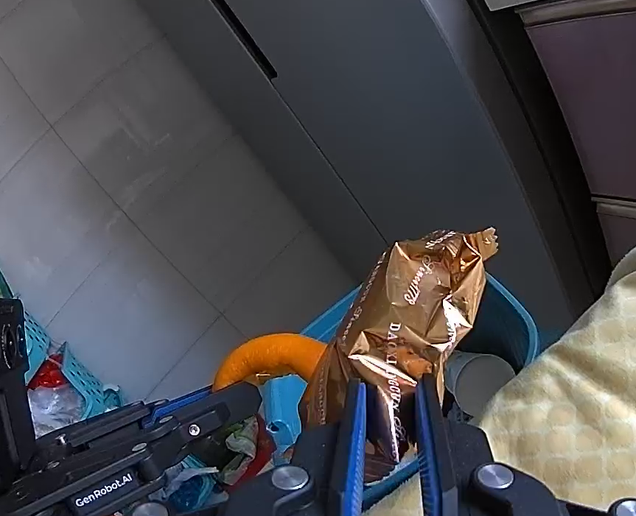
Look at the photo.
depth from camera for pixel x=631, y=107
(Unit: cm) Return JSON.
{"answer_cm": 45.1}
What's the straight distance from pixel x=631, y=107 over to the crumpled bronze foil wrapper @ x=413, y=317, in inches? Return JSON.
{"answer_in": 20.7}
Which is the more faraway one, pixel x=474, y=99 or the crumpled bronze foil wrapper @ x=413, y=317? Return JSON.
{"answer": "pixel x=474, y=99"}
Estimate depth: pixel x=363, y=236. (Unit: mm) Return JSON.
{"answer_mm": 1243}
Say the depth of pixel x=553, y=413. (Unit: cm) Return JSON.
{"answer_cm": 14.6}
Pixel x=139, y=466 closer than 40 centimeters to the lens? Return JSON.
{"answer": true}
